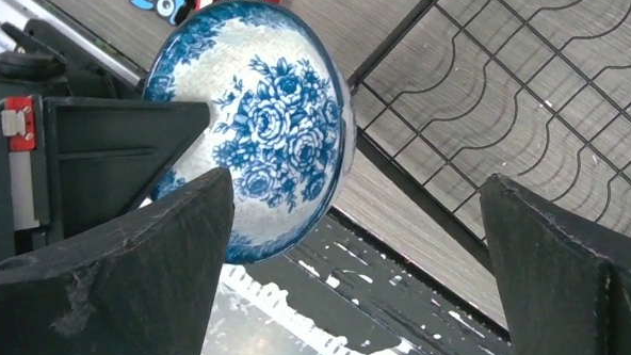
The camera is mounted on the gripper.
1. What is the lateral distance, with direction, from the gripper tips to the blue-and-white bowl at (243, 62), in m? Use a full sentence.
The sideways correction needed to align the end effector with the blue-and-white bowl at (243, 62) is 0.061 m to the left.
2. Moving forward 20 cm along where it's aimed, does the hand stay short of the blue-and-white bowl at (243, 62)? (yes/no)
no
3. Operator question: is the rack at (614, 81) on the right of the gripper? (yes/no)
yes
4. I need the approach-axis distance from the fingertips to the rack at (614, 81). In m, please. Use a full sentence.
The rack at (614, 81) lies ahead of the gripper tips, along the gripper axis, by 0.186 m.
